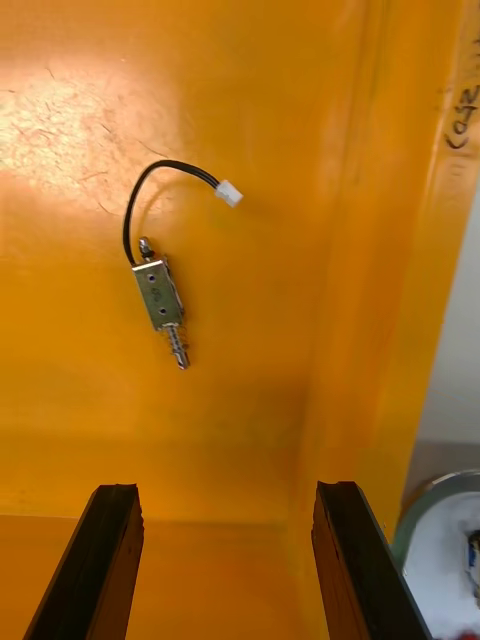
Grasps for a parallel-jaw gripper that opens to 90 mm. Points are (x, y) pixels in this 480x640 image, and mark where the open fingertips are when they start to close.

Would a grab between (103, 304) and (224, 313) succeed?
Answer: Yes

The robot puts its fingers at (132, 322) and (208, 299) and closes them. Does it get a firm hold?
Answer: Yes

